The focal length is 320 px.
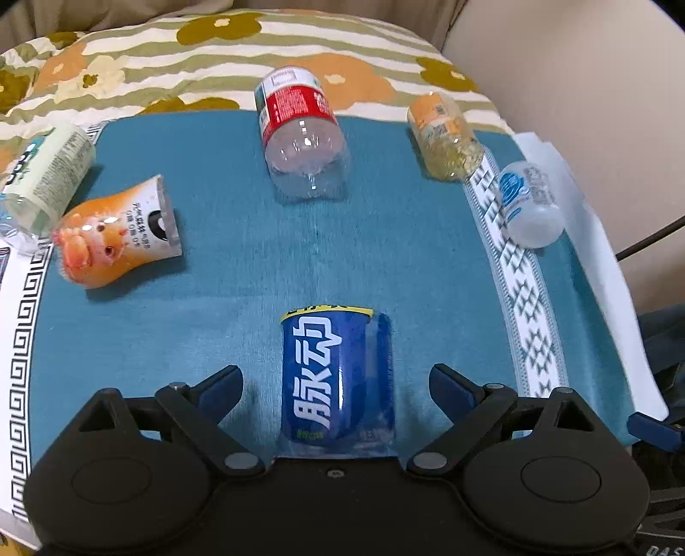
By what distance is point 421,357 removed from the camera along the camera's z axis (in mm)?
219

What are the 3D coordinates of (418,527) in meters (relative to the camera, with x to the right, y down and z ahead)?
(0.014, 0.040, 0.043)

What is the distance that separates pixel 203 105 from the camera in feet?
1.711

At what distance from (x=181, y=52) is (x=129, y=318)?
0.821 m

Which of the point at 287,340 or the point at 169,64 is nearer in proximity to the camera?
the point at 287,340

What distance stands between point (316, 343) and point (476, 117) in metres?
0.728

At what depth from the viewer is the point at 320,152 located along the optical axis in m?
0.213

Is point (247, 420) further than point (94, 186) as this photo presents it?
No

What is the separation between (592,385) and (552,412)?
0.250 metres

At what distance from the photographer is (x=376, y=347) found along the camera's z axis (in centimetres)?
15.2

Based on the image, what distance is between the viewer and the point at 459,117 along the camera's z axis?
257 mm

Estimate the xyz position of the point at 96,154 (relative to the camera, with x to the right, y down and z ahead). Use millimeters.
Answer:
(-238, -142, 227)

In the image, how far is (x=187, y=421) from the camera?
0.074 metres

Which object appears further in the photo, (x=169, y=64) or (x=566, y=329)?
(x=169, y=64)

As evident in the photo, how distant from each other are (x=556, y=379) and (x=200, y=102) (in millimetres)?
735

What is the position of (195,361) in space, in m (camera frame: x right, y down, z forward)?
(-0.090, 0.041, 0.187)

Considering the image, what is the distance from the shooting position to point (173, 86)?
53.7 cm

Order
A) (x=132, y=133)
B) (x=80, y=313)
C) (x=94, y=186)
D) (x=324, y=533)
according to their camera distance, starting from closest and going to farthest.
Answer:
(x=324, y=533), (x=80, y=313), (x=94, y=186), (x=132, y=133)

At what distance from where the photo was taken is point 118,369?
172 millimetres

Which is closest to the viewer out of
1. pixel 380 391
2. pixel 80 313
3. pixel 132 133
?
pixel 380 391

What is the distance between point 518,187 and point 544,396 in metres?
0.193

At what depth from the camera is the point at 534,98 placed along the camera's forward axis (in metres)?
0.685

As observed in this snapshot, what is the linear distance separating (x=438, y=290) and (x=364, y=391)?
132 millimetres
